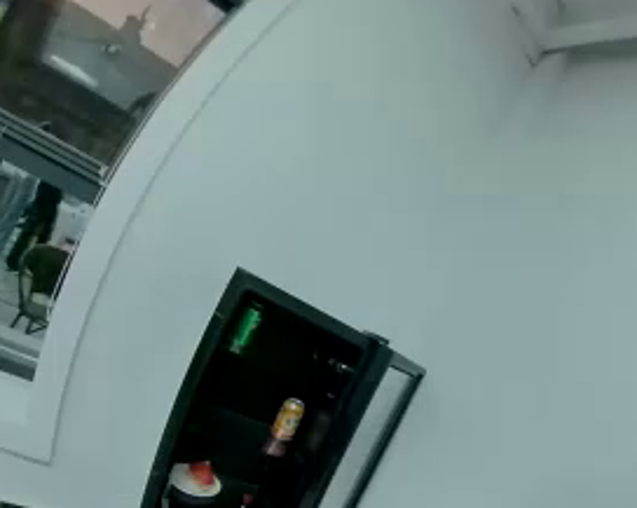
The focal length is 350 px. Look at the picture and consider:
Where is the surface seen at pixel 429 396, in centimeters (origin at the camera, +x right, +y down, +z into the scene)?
(33.6, 44.3, 101.7)

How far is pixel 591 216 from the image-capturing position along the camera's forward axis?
0.933 metres

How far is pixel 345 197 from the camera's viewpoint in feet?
4.055

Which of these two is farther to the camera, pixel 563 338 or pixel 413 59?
pixel 413 59

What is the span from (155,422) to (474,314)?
105.8 cm

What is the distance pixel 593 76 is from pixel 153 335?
1996 mm

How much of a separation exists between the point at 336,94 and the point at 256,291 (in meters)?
0.749

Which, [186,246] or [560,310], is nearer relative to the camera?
[560,310]

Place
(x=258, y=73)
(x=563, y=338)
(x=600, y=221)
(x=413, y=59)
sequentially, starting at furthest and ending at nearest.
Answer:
(x=413, y=59) > (x=258, y=73) > (x=600, y=221) > (x=563, y=338)

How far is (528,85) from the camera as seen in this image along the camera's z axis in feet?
4.985

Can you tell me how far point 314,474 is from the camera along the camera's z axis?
74.3cm

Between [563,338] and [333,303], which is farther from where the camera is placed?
[333,303]

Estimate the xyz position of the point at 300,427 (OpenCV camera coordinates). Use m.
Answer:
(-0.071, 0.463, 0.921)

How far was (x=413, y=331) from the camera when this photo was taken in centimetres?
129.3

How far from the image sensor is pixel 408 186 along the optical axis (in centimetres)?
131.7

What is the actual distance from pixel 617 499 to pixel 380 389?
0.746 meters

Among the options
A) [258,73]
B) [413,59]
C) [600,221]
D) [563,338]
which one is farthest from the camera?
[413,59]

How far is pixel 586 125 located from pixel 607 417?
1.176 m

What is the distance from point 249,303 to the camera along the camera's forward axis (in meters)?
0.900

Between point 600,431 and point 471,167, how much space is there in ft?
3.784

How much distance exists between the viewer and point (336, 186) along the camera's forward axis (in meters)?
1.223

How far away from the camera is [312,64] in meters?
1.183

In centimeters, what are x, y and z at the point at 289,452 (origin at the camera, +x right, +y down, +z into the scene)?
(-11.2, 53.3, 90.6)
